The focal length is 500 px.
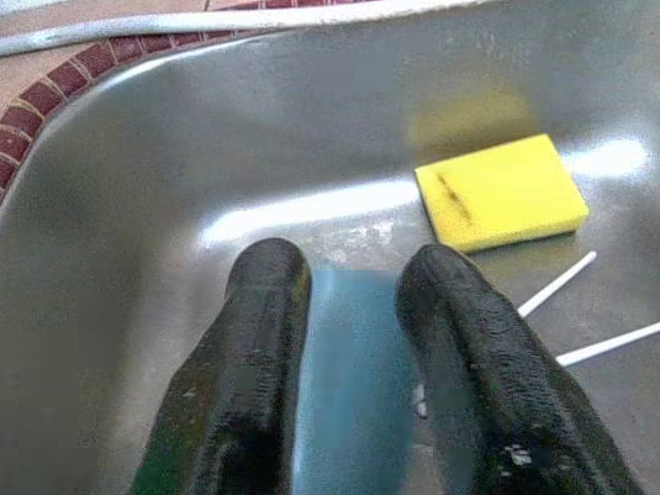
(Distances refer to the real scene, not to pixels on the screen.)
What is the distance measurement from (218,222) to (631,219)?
281 millimetres

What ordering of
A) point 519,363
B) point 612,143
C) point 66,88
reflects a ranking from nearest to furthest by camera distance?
point 519,363 < point 66,88 < point 612,143

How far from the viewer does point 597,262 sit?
317mm

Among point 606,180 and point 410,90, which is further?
point 606,180

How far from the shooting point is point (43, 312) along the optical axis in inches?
9.46

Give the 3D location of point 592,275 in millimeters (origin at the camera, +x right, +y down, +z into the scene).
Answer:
(165, 18, 313)

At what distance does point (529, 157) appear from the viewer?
1.097 feet

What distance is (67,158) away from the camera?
0.265m

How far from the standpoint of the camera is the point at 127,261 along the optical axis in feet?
1.032

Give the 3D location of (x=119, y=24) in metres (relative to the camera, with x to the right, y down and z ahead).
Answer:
(-0.124, -0.131, 0.280)

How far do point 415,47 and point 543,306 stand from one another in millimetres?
175

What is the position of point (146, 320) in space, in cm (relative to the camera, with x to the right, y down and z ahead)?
(-12.0, 4.7, 32.0)

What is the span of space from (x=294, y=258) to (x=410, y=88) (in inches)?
9.49

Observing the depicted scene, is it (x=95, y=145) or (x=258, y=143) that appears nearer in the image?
(x=95, y=145)

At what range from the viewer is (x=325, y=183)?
1.190ft

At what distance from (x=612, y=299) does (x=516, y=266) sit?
5.8 centimetres

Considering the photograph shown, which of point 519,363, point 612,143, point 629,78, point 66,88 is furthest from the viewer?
point 612,143

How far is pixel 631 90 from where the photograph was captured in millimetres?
308

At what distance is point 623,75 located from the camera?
11.87 inches

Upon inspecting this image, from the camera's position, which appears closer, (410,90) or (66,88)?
(66,88)

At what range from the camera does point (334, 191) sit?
36.6 centimetres

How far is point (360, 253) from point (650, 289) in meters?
0.181

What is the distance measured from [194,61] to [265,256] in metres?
0.231
